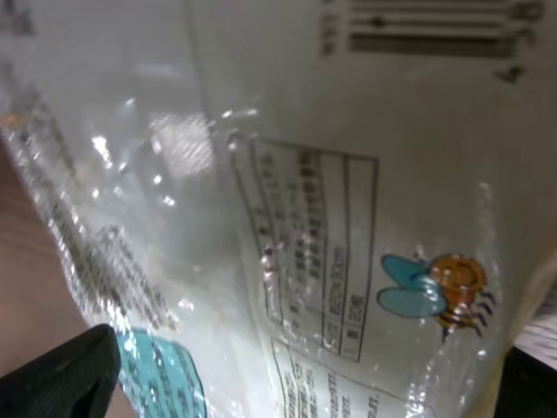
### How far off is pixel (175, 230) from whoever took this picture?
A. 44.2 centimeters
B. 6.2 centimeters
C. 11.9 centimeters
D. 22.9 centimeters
C.

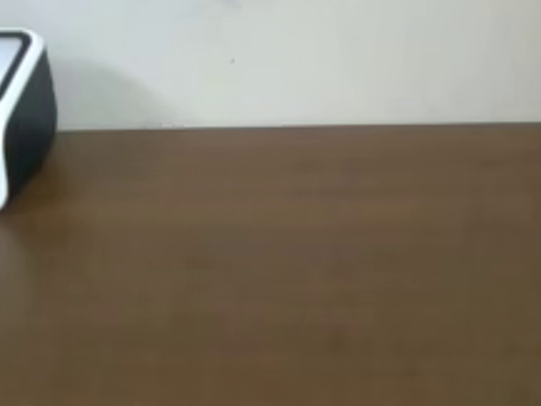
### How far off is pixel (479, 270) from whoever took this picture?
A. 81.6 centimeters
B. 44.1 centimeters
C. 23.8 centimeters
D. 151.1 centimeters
B.

